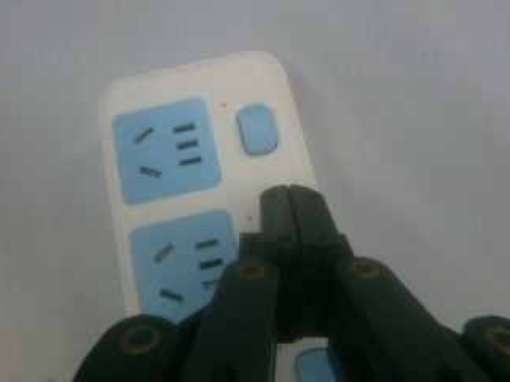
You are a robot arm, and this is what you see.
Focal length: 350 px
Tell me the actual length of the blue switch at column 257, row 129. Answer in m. Approx. 0.017 meters.
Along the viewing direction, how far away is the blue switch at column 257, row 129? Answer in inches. Approx. 4.7 inches.
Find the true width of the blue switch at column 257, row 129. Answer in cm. Approx. 1.2 centimeters.
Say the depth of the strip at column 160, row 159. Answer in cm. Approx. 12.0 centimeters.
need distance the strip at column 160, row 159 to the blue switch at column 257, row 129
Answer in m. Approx. 0.035 meters.
